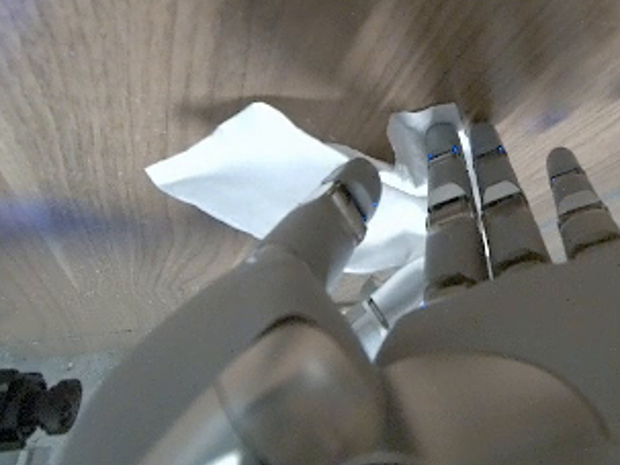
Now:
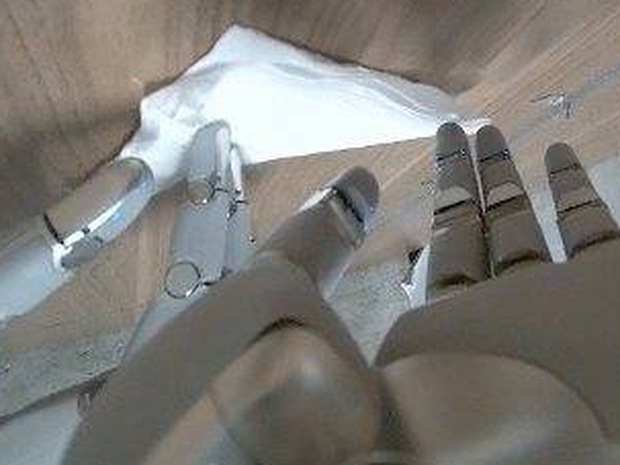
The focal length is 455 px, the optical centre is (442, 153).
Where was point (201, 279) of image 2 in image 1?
hidden
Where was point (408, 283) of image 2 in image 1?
hidden
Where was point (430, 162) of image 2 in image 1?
hidden
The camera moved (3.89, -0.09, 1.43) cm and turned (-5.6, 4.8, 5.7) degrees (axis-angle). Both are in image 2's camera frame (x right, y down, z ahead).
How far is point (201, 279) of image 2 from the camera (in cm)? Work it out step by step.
Same point in image 1: hidden, so can't triangulate
Estimated depth ≈ 17.4 cm
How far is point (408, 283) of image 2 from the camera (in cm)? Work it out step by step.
Same point in image 1: hidden, so can't triangulate
Estimated depth ≈ 104.0 cm
